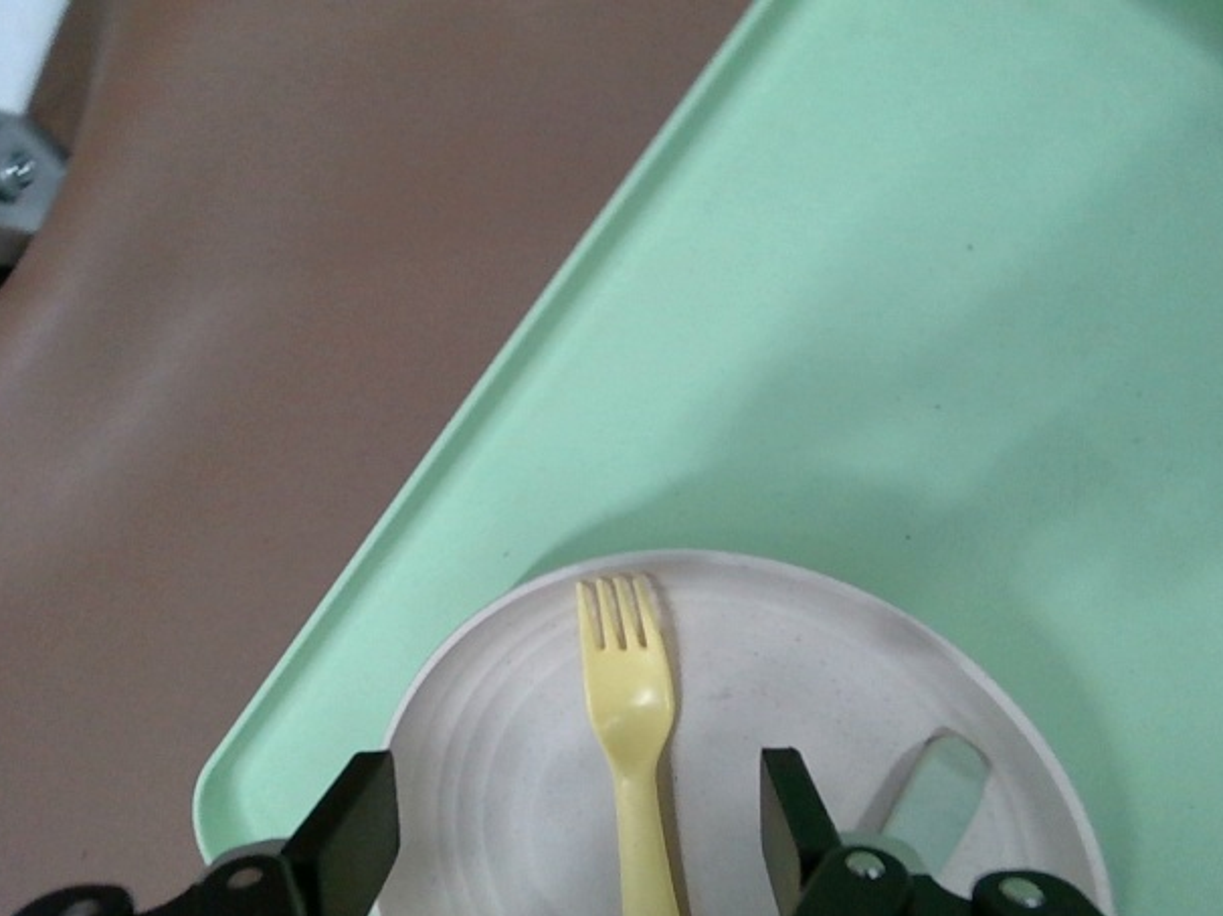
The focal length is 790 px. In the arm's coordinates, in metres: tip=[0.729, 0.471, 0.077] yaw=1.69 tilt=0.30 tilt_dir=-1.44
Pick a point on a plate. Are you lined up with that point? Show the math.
Plate: at (793, 658)
Where the gripper would land: (648, 678)
Gap right in the picture ≈ 0.038 m
Gap up in the picture ≈ 0.007 m
Picture right, in the arm's axes = (cos(yaw), sin(yaw)) = (cos(1.69), sin(1.69)) = (-0.119, 0.993)
Picture up, in the arm's axes = (-sin(yaw), cos(yaw)) = (-0.993, -0.119)
Move = gap right · picture right + gap up · picture up = 0.038 · (-0.119, 0.993) + 0.007 · (-0.993, -0.119) = (-0.011, 0.037) m
Target = tip + move = (0.729, 0.471) + (-0.011, 0.037) = (0.718, 0.508) m
Length of the move = √((-0.011)² + 0.037²) = 0.039 m
Lined up (within 0.02 m)? 0.039 ≥ 0.02, so no
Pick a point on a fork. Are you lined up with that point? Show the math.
Fork: at (627, 666)
Where the gripper would land: (648, 678)
Gap right in the picture ≈ -0.007 m
Gap up in the picture ≈ 0.004 m
Picture right, in the arm's axes = (cos(yaw), sin(yaw)) = (cos(1.69), sin(1.69)) = (-0.119, 0.993)
Picture up, in the arm's axes = (-sin(yaw), cos(yaw)) = (-0.993, -0.119)
Move = gap right · picture right + gap up · picture up = -0.007 · (-0.119, 0.993) + 0.004 · (-0.993, -0.119) = (-0.003, -0.007) m
Target = tip + move = (0.729, 0.471) + (-0.003, -0.007) = (0.726, 0.464) m
Length of the move = √((-0.003)² + (-0.007)²) = 0.008 m
Lined up (within 0.02 m)? 0.008 < 0.02, so yes
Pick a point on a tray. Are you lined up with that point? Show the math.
Tray: at (910, 328)
Where the gripper would land: (648, 678)
Gap right in the picture ≈ 0.067 m
Gap up in the picture ≈ 0.095 m
Picture right, in the arm's axes = (cos(yaw), sin(yaw)) = (cos(1.69), sin(1.69)) = (-0.119, 0.993)
Picture up, in the arm's axes = (-sin(yaw), cos(yaw)) = (-0.993, -0.119)
Move = gap right · picture right + gap up · picture up = 0.067 · (-0.119, 0.993) + 0.095 · (-0.993, -0.119) = (-0.102, 0.055) m
Target = tip + move = (0.729, 0.471) + (-0.102, 0.055) = (0.627, 0.526) m
Length of the move = √((-0.102)² + 0.055²) = 0.116 m
Lined up (within 0.02 m)? 0.116 ≥ 0.02, so no
